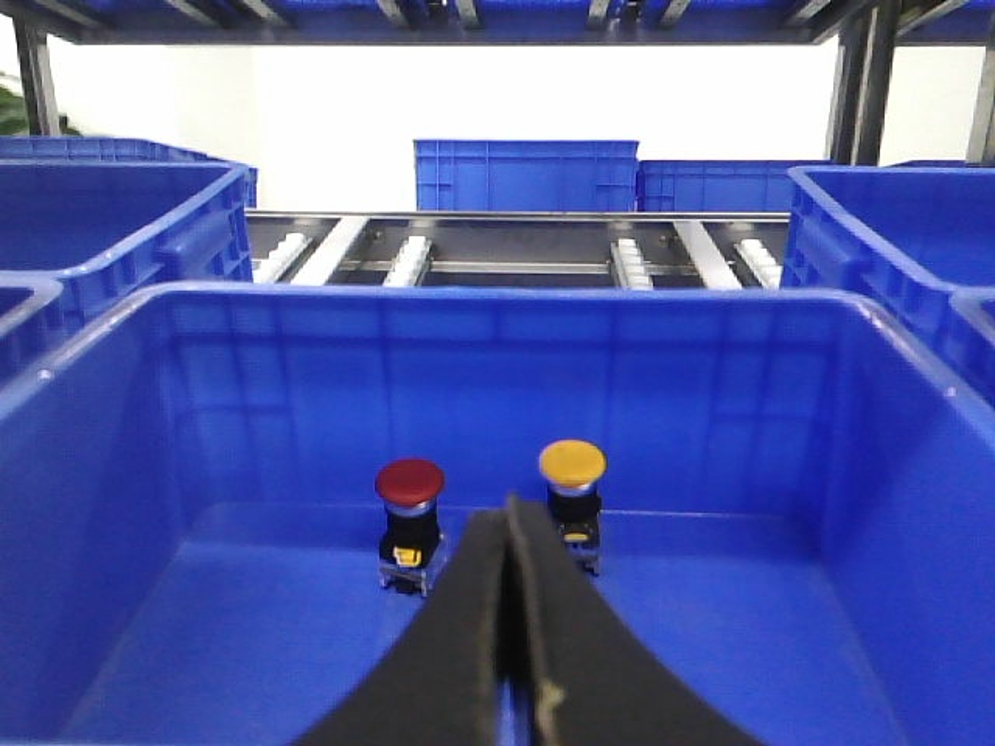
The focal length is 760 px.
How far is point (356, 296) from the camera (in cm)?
45.7
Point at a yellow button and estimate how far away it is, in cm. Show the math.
Pixel: (568, 462)
Opposite edges: (540, 463), (605, 463)
Size in the image = 605 - 540 = 65 px
Physical size ≈ 3.7 cm
Distance = focal length * physical size / size in the image = 760 * 3.7 / 65 = 43.3 cm
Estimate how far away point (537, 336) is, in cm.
46.2
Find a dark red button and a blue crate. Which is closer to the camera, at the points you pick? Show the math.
Dark red button: at (409, 482), depth ≈ 43.1 cm
Blue crate: at (464, 174), depth ≈ 150.4 cm
Comparison: 43.1 < 150.4
Closer to the camera: dark red button
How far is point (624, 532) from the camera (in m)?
0.502
